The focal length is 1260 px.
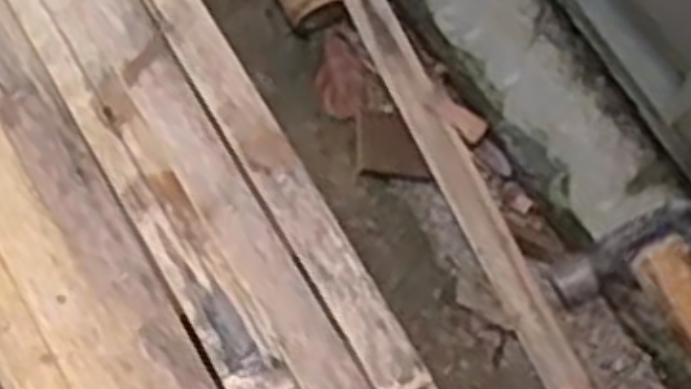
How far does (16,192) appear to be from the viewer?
1.918ft

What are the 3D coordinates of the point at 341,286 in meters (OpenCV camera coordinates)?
(-0.002, 0.043, 0.589)

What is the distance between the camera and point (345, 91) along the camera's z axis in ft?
3.582

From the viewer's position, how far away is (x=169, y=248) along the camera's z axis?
584 millimetres

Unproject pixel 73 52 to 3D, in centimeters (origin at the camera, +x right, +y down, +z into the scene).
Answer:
(-13.3, -6.9, 60.6)

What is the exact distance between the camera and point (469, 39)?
1060mm

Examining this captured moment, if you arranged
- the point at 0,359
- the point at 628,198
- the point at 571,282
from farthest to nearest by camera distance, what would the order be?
1. the point at 628,198
2. the point at 571,282
3. the point at 0,359

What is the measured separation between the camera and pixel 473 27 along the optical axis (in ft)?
3.465

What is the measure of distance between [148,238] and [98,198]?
0.031m

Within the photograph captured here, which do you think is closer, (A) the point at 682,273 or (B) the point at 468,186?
(A) the point at 682,273

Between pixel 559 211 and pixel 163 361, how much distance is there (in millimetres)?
546

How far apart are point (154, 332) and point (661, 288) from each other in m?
0.229

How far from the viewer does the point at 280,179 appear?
602 millimetres

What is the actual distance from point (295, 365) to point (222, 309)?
4.2 cm

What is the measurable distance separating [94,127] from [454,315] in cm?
50.9

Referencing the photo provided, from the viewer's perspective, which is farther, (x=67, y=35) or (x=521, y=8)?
(x=521, y=8)

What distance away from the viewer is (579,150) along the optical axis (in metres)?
1.030

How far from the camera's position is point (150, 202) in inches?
23.20

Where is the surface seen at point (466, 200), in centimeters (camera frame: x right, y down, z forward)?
(10.0, 0.5, 107.0)

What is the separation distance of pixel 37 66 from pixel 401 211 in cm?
51.0

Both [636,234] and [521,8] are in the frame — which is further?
[521,8]

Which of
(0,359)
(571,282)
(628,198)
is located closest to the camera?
(0,359)

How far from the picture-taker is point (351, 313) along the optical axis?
0.586m
